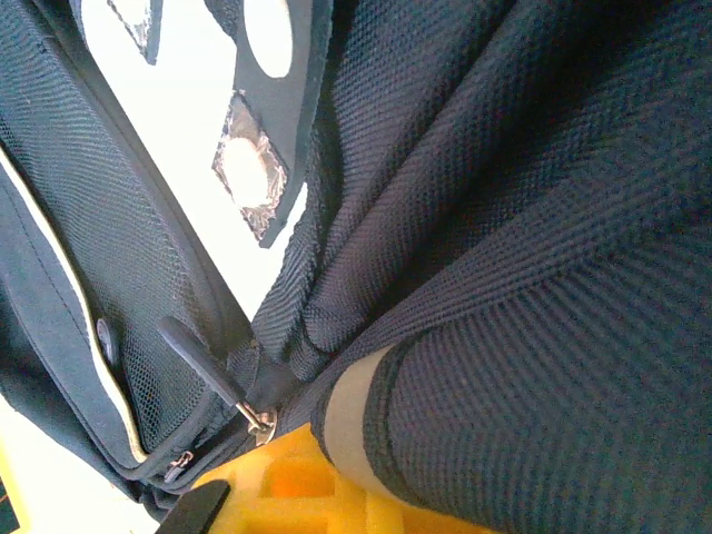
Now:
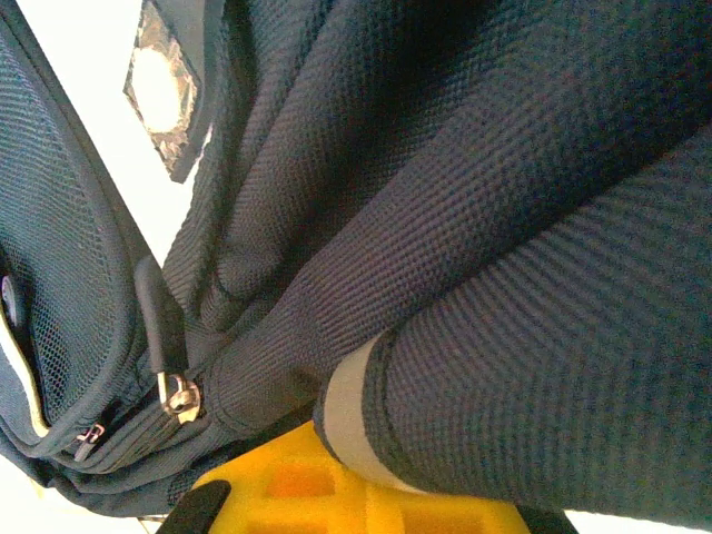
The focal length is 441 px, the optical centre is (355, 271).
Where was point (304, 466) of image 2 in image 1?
moved
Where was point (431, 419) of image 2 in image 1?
moved
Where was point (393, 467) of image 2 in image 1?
on the gripper
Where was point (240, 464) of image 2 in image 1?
on the gripper
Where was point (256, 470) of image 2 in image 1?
on the gripper
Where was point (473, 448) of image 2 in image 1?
on the gripper
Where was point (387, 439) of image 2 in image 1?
on the gripper
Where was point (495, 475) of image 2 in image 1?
on the gripper
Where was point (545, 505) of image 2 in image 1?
on the gripper
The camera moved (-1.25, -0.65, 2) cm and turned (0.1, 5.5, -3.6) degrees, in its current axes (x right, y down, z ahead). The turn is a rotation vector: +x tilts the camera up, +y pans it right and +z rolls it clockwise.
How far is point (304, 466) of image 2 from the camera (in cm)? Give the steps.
In image 1: it moved, so can't triangulate
Depth by eye ≈ 7.0 cm
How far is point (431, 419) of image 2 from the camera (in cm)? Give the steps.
In image 1: it moved, so can't triangulate
Depth by eye ≈ 5.4 cm
